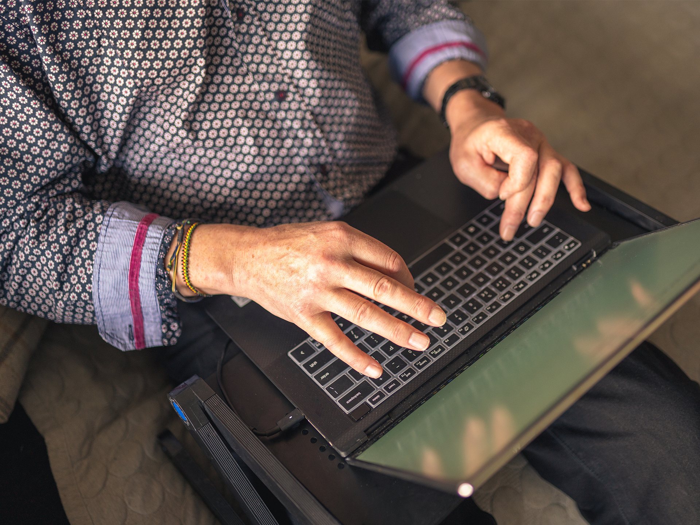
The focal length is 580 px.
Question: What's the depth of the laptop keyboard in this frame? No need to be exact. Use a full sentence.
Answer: The photo places the laptop keyboard at a depth of 20 inches.

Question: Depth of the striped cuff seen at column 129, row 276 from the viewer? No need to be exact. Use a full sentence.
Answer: The striped cuff seen at column 129, row 276 appears at a camera distance of 20 inches.

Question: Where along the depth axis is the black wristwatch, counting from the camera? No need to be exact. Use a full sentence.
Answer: The estimated depth of the black wristwatch from the camera is 25 inches.

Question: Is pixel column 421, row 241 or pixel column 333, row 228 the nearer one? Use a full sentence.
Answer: Of pixel column 421, row 241 and pixel column 333, row 228, nearest the camera position is pixel column 333, row 228.

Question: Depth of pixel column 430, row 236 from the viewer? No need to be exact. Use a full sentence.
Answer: The scene depth at pixel column 430, row 236 is 21 inches.

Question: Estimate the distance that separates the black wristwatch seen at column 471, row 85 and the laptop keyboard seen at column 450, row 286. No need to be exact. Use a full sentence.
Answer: The direct distance between the black wristwatch seen at column 471, row 85 and the laptop keyboard seen at column 450, row 286 works out to 11 inches.

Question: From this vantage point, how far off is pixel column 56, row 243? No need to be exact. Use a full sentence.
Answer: Seen from the camera, pixel column 56, row 243 lies at a depth of 19 inches.

